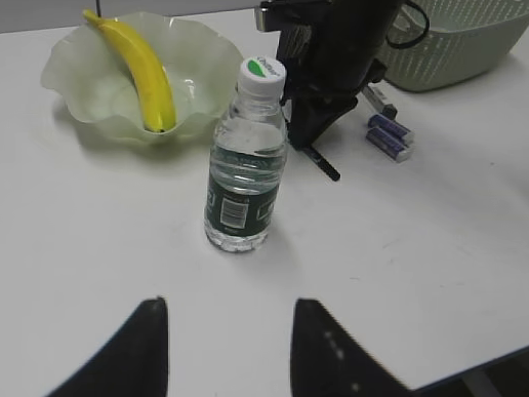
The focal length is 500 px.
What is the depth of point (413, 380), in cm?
37.3
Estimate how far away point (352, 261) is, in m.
0.444
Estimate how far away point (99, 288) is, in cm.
40.3
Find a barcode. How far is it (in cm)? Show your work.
Pixel: (233, 212)
Endpoints: (221, 211), (246, 216)
Apparent size = sqrt((246 - 221)^2 + (216 - 211)^2) = 25 px
True size: about 2.0 cm
Depth = focal length * true size / apparent size = 500 * 2.0 / 25 = 40.0 cm
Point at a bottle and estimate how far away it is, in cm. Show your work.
Pixel: (249, 149)
Endpoints: (213, 147), (285, 162)
Apparent size = sqrt((285 - 213)^2 + (162 - 147)^2) = 74 px
True size: about 5.6 cm
Depth = focal length * true size / apparent size = 500 * 5.6 / 74 = 37.8 cm
